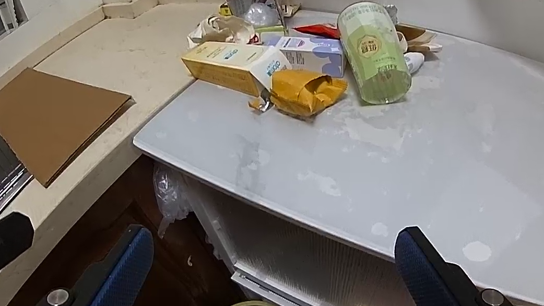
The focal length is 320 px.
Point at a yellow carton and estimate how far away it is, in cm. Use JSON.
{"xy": [243, 68], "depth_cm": 36.2}
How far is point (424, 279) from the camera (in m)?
0.084
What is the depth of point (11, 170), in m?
0.363
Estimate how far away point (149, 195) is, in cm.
44.8
